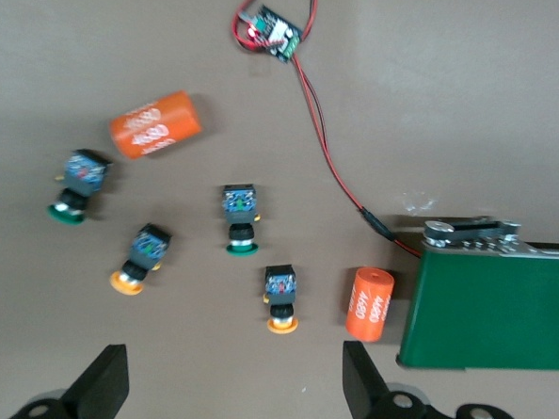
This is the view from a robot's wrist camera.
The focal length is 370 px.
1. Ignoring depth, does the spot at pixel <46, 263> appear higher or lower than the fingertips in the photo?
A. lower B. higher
B.
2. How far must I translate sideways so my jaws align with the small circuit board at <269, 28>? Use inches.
0.7 in right.
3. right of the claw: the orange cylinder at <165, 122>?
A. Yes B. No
B.
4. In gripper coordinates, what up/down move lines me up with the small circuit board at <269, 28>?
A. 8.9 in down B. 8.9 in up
B.
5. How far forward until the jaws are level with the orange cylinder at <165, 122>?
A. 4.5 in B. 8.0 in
B.
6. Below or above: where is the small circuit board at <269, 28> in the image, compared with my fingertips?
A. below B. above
B.
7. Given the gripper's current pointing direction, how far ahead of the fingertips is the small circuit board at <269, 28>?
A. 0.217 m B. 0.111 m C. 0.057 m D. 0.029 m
A.
